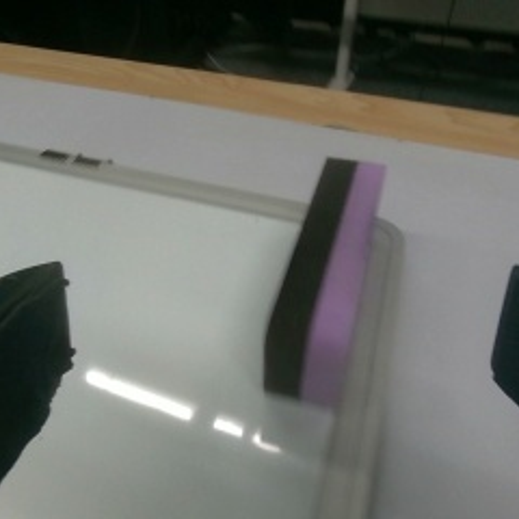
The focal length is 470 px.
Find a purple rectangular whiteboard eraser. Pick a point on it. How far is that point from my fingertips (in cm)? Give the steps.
Where the fingertips would meet: pixel (269, 286), depth ≈ 11.2 cm
Purple rectangular whiteboard eraser: pixel (318, 305), depth ≈ 16.1 cm
Forward = object depth - fingertip depth = 16.1 - 11.2 = 4.9 cm
Right of the fingertips ≈ 2.1 cm
Down from the fingertips ≈ 1.0 cm
Total distance = √(forward² + right² + down²) = √(4.9² + 2.1² + 1.0²) = 5.4 cm
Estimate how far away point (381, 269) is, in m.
0.24
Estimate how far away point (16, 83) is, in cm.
41.8
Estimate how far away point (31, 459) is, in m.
0.18
